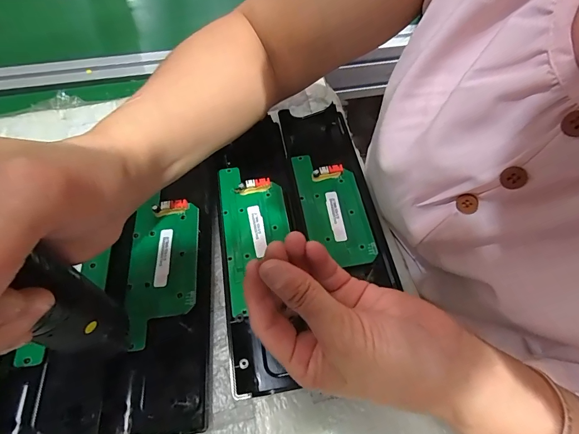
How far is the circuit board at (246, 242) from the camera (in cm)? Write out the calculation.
Opposite edges: (231, 167), (247, 316)
Physical size ≈ 12.7 cm
Apparent size = √((247 - 231)² + (316 - 167)²) = 150 px
Focal length ≈ 350 px
Distance from the camera = focal length × physical size / apparent size = 350 × 12.7 / 150 = 29.6 cm
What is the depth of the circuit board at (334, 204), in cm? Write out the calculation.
Opposite edges: (308, 155), (344, 267)
Physical size ≈ 10.4 cm
Apparent size = √((344 - 308)² + (267 - 155)²) = 118 px
Distance from the camera = focal length × physical size / apparent size = 350 × 10.4 / 118 = 30.8 cm
